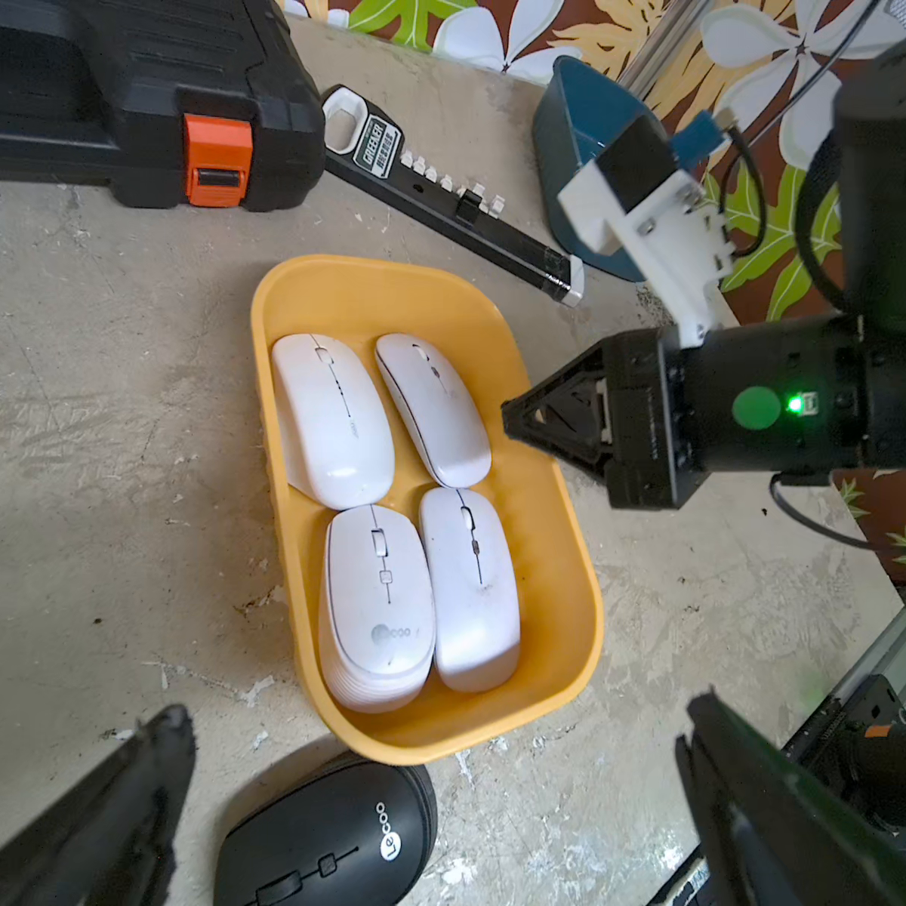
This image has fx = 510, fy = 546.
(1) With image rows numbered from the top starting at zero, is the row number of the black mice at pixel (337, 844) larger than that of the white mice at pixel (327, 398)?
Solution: yes
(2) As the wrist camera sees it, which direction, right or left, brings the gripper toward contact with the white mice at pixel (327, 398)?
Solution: left
